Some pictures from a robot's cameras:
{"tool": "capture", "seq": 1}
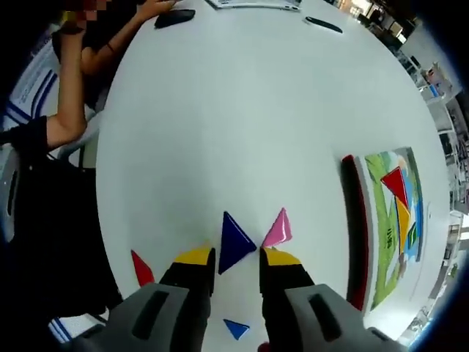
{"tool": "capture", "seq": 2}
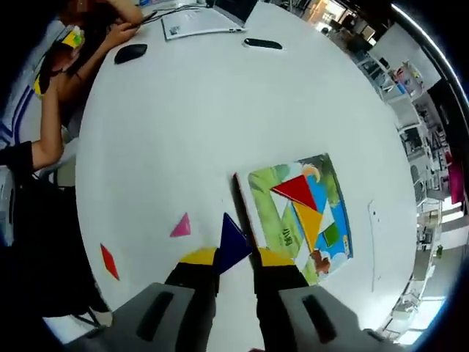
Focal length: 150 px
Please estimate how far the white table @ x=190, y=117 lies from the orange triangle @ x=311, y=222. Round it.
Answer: About 10 inches apart.
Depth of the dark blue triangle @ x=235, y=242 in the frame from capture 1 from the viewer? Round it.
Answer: Its depth is about 5 inches.
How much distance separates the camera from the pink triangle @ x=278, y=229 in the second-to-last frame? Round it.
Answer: About 5 inches.
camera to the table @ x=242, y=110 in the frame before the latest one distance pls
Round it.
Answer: I'd estimate 6 inches.
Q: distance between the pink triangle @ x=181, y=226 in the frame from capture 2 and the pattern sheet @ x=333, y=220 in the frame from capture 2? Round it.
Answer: About 9 inches.
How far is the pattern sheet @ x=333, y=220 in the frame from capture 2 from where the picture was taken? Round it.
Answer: The pattern sheet @ x=333, y=220 in the frame from capture 2 sits about 8 inches away.
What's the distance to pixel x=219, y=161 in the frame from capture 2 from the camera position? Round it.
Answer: It's 9 inches away.
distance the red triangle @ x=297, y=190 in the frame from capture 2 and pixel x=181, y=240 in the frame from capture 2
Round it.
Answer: Straight line: 7 inches.
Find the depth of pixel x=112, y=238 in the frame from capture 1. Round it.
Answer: I'd estimate 5 inches.
